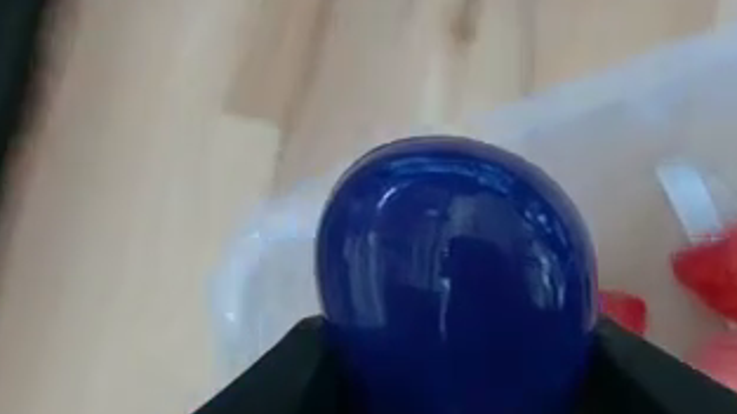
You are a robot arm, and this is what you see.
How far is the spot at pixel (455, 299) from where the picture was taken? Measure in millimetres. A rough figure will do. 87
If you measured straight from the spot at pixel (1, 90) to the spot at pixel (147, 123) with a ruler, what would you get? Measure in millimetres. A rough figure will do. 51
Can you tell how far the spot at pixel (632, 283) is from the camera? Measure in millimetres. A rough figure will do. 249
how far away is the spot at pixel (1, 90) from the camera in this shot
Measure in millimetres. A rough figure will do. 269
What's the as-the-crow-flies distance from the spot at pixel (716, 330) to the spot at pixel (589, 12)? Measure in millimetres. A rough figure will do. 114
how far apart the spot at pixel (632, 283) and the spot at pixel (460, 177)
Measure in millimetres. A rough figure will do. 179
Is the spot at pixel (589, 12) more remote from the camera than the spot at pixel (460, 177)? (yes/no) yes
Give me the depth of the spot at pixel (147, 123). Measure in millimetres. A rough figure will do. 275
